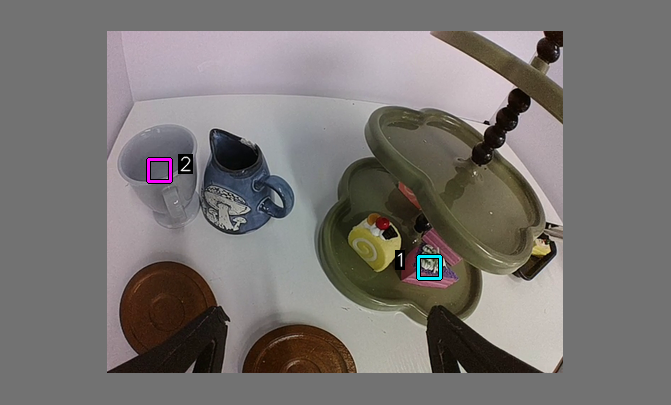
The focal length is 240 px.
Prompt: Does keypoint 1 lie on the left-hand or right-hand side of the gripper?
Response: Right.

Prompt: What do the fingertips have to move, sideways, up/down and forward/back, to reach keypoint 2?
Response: 19.9cm to the left, 1.5cm up and 16.6cm forward.

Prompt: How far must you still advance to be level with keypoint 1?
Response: 14.3cm.

